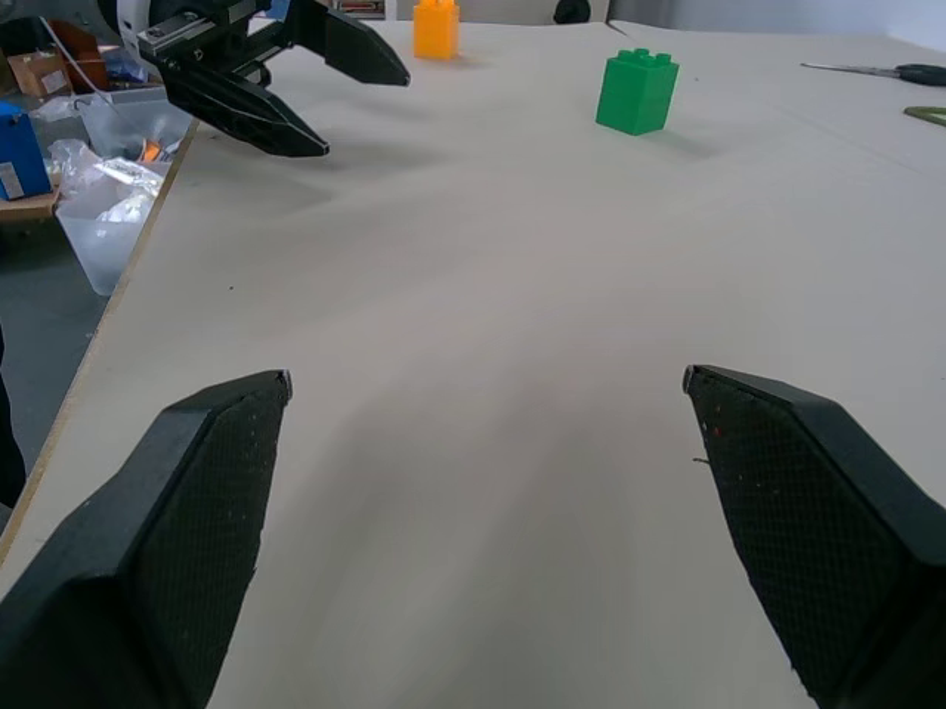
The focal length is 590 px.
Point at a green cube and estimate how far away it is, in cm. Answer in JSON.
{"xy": [637, 92], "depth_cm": 33.6}
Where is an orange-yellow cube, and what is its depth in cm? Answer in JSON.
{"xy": [435, 25], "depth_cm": 47.6}
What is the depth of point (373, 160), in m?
0.29
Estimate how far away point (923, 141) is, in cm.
37.3
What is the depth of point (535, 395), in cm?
15.5
